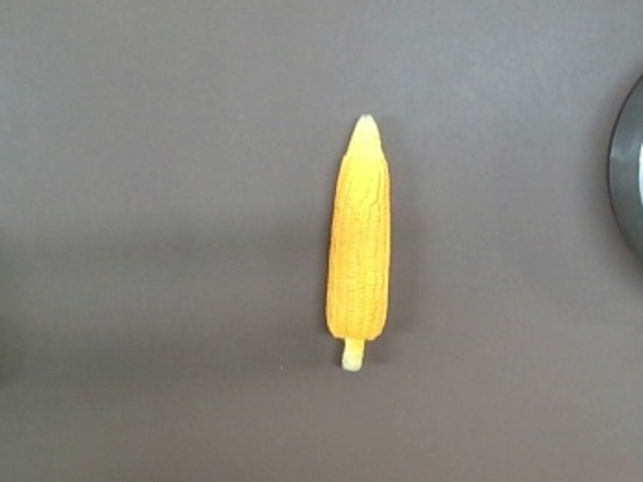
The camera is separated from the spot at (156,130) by 61.1 centimeters.
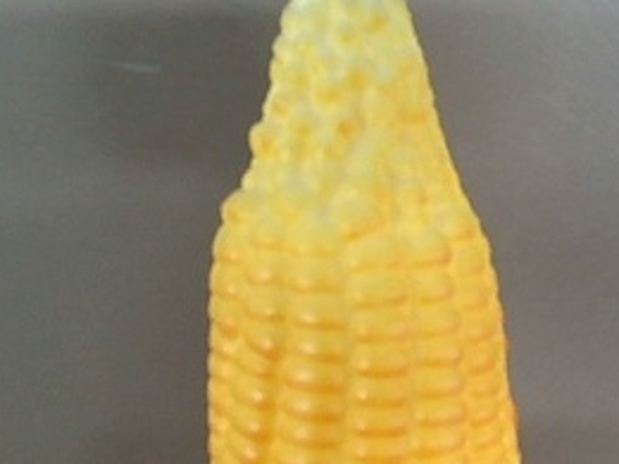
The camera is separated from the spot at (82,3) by 19.9 centimeters.
